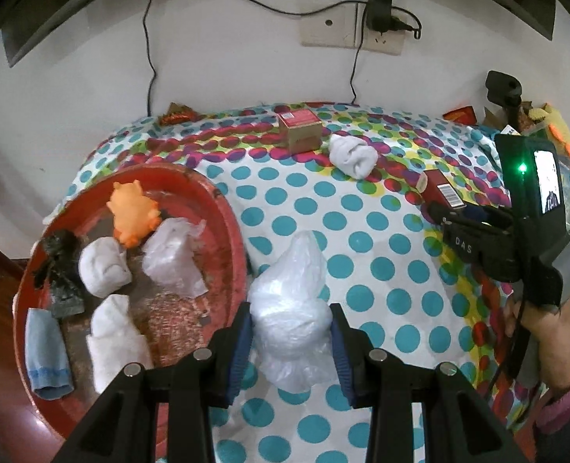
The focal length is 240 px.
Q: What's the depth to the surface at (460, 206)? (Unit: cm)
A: 20.9 centimetres
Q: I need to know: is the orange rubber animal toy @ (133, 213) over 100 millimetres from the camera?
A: Yes
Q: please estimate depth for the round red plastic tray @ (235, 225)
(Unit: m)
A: 0.192 metres
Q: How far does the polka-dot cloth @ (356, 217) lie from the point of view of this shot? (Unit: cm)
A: 24.1 centimetres
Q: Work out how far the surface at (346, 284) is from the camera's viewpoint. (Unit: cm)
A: 20.0 centimetres
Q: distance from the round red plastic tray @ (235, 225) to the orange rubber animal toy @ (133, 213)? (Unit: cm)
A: 11.5 centimetres
